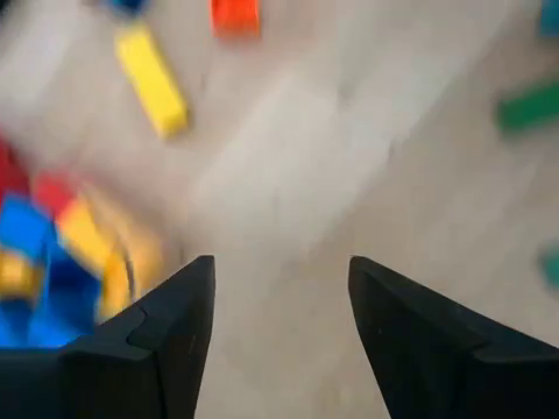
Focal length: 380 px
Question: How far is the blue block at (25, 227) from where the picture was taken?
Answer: 24.6 centimeters from the camera.

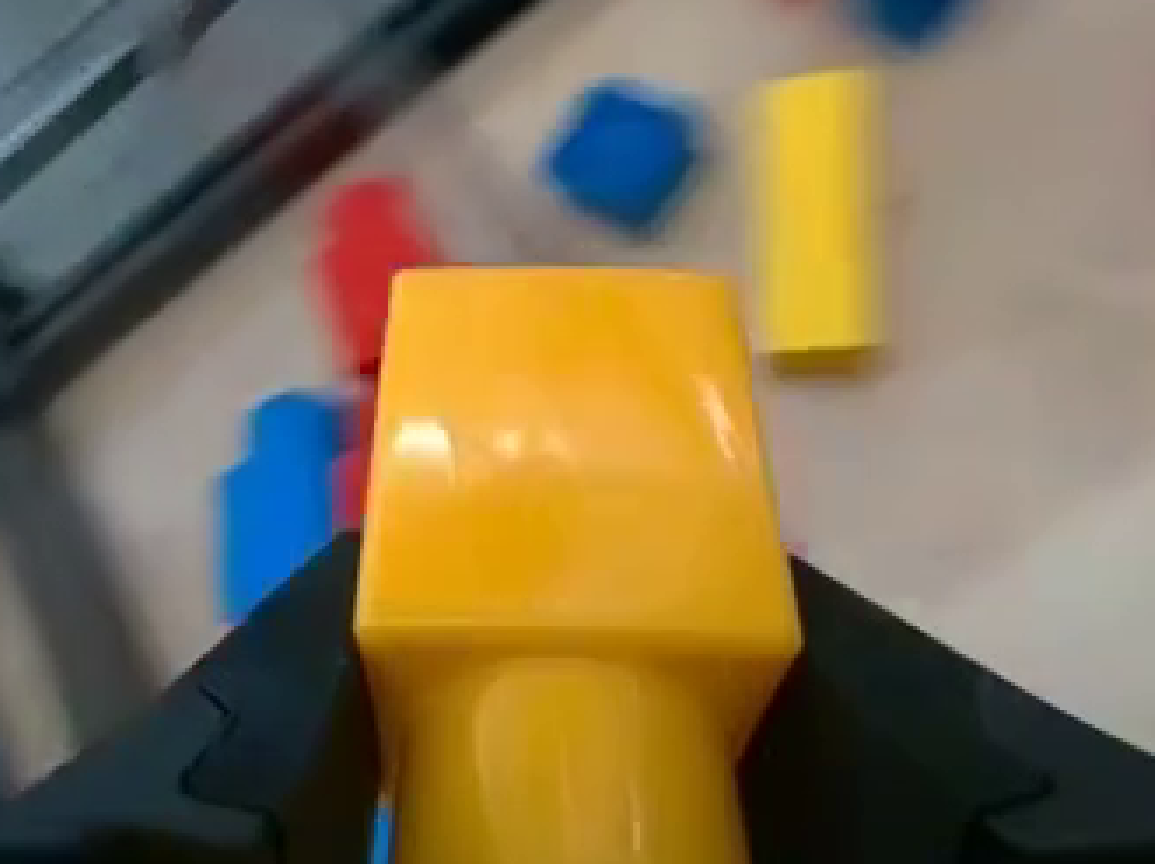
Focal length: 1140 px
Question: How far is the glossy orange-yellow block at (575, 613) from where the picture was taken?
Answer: 8.0 centimeters from the camera.

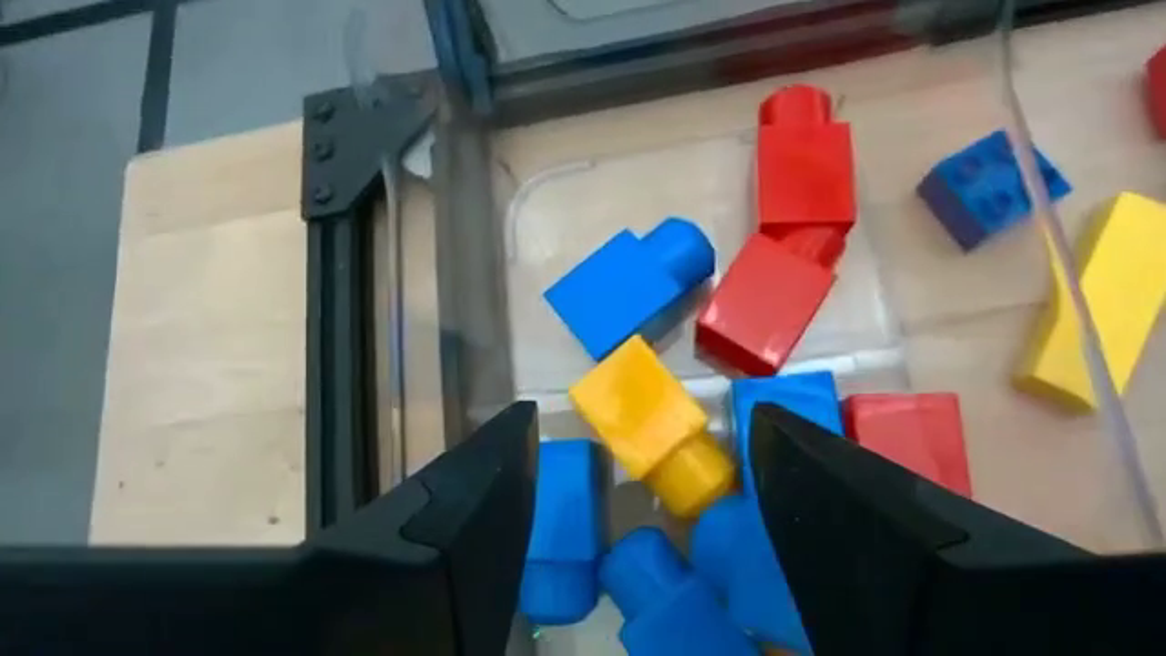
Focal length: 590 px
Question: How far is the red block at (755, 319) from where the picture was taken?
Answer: 18.8 centimeters from the camera.

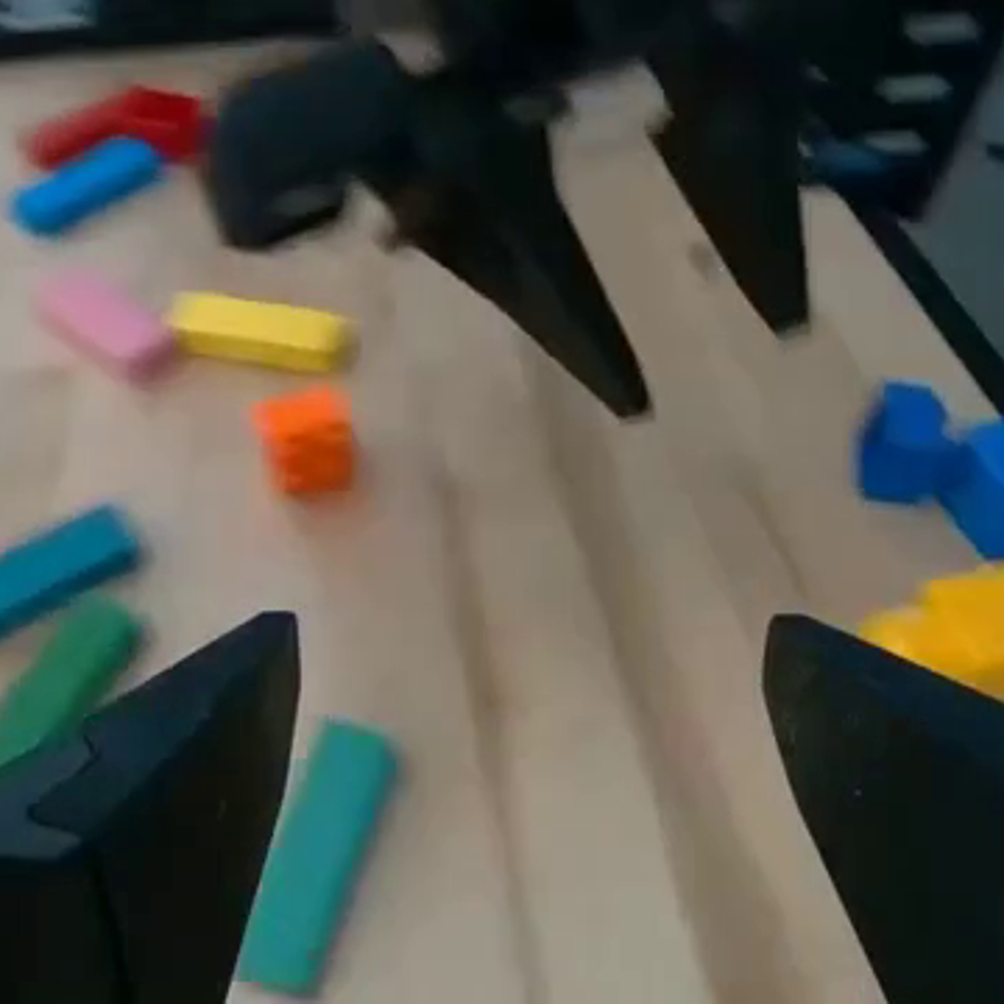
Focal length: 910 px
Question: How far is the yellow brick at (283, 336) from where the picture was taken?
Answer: 37.5 centimeters from the camera.

